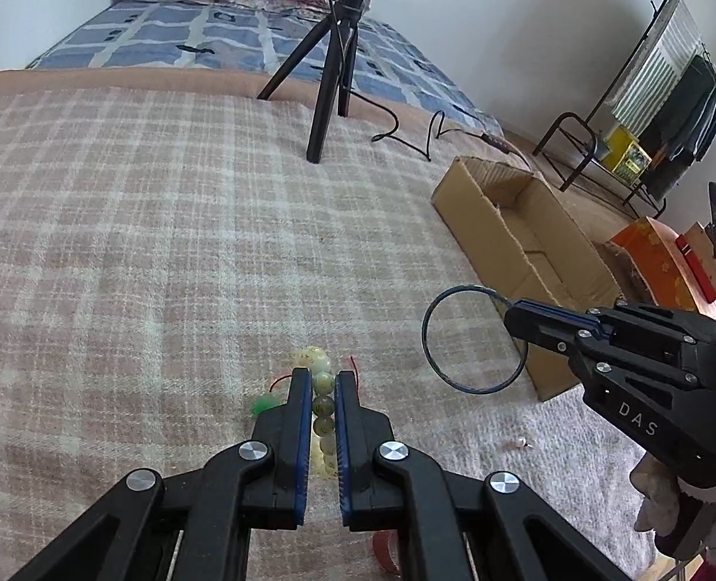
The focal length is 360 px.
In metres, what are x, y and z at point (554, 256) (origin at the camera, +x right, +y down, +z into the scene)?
(0.259, -0.043, 0.422)

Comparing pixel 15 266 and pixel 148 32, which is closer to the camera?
pixel 15 266

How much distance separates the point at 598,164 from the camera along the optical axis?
5.426 feet

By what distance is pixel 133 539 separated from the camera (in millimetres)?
44

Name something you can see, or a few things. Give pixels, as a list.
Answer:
- bangle (436, 365)
- pale bead bracelet (322, 385)

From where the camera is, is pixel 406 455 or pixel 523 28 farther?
pixel 523 28

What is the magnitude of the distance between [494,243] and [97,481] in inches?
13.88

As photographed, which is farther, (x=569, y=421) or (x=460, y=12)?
(x=460, y=12)

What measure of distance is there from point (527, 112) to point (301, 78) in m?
1.90

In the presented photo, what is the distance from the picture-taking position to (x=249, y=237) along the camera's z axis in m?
0.27

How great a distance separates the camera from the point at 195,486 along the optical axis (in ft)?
0.21

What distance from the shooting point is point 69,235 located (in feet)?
0.65

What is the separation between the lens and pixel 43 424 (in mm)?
131

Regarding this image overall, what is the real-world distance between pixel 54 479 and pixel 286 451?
6.30 inches

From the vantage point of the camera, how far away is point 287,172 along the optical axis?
1.083ft

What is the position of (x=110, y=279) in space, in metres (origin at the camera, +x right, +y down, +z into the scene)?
(-0.162, -0.007, 0.198)

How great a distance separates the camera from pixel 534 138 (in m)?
2.03

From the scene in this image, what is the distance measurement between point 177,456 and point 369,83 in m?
0.68
